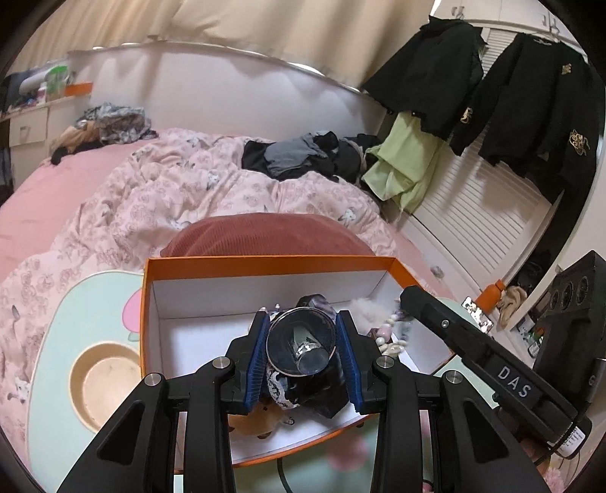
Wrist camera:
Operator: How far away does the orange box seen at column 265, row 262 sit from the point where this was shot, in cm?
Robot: about 17.6 centimeters
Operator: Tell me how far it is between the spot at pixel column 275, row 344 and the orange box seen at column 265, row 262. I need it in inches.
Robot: about 3.1 inches
